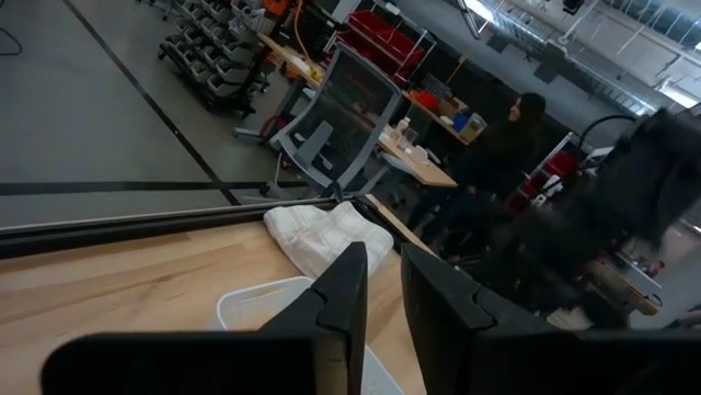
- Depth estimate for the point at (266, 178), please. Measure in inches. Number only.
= 111.5
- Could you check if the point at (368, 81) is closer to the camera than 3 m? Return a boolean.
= True
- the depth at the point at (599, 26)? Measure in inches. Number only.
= 141.6
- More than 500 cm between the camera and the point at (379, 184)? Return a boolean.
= False
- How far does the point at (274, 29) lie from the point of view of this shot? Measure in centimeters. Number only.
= 295.6
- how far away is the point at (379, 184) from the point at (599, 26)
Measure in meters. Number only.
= 3.154
